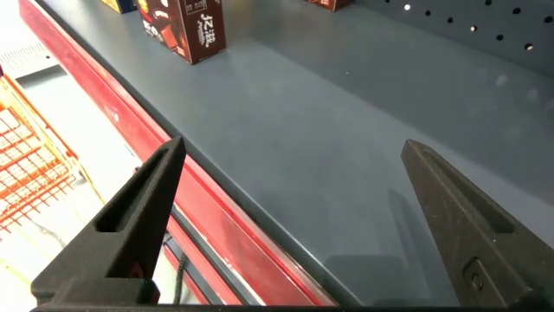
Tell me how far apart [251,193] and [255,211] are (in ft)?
0.04

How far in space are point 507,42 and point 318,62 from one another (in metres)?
0.20

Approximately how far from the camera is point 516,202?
7.19 inches

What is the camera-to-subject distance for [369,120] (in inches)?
9.12

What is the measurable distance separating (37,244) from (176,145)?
54.57 inches

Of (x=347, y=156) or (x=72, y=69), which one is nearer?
(x=347, y=156)

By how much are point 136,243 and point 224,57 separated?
0.809 ft

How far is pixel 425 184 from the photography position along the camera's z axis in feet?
0.35

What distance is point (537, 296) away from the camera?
0.06 m

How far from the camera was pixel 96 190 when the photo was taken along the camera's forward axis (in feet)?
3.87

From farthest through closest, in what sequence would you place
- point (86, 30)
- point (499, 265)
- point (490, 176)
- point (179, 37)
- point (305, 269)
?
1. point (86, 30)
2. point (179, 37)
3. point (490, 176)
4. point (305, 269)
5. point (499, 265)

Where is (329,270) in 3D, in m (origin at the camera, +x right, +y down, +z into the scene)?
(0.029, 0.062, 0.151)

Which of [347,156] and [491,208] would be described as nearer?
[491,208]

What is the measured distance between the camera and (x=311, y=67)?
28.2 cm

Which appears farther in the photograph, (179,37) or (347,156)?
(179,37)

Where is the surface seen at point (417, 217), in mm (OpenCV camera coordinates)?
(87, 38, 173)

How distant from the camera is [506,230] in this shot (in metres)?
0.08

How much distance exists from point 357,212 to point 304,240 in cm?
3.9

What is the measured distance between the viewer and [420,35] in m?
0.33

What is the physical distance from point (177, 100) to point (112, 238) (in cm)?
18.8

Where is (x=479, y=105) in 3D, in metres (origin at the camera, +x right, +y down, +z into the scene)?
(0.179, -0.044, 0.247)

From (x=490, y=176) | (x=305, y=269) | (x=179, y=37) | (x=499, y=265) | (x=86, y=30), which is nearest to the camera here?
(x=499, y=265)

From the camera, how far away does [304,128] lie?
0.22 meters
